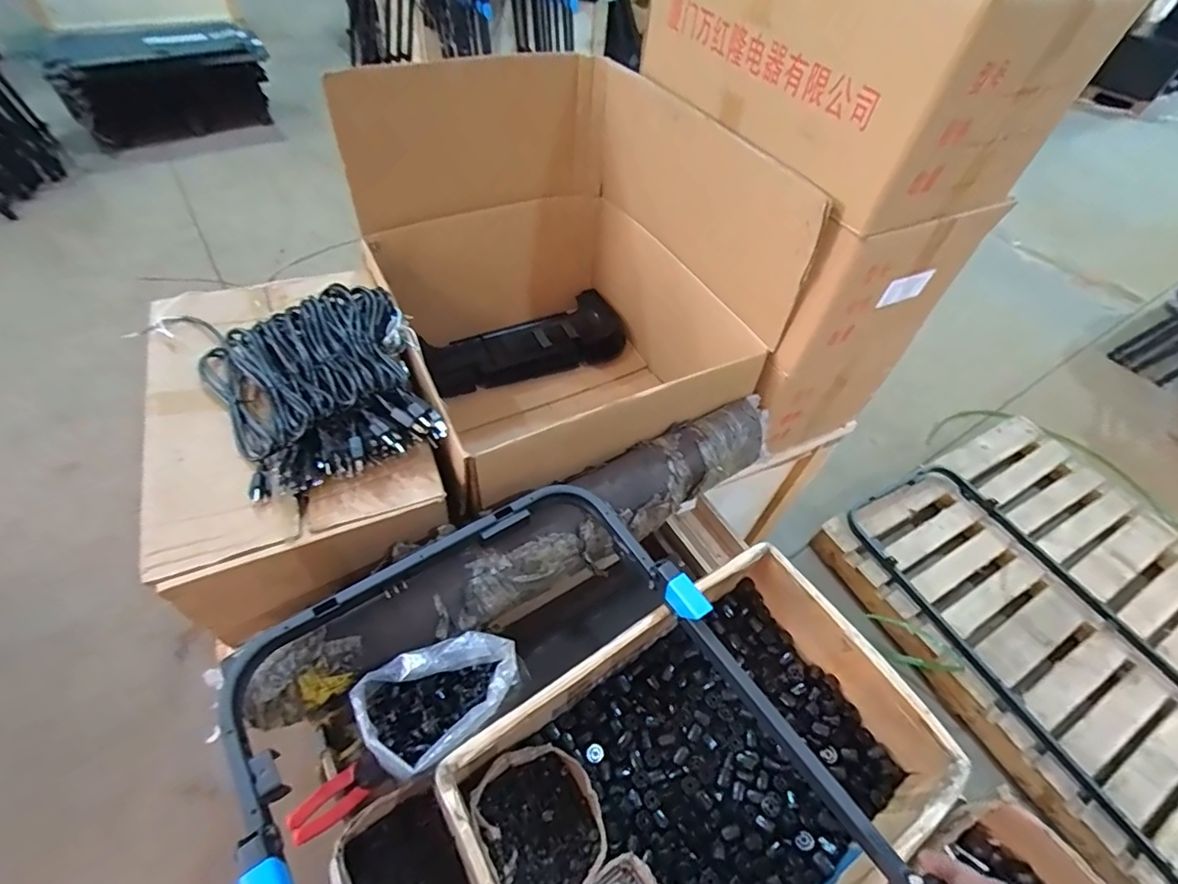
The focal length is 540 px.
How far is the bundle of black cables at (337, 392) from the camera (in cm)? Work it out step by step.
Edge pixels: (211, 393), (403, 318)
True size ~ 29.6 cm
Size in the image = sqrt((403 - 211)**2 + (393 - 318)**2) = 206 px
Depth = focal length * true size / size in the image = 540 * 29.6 / 206 = 77.6 cm
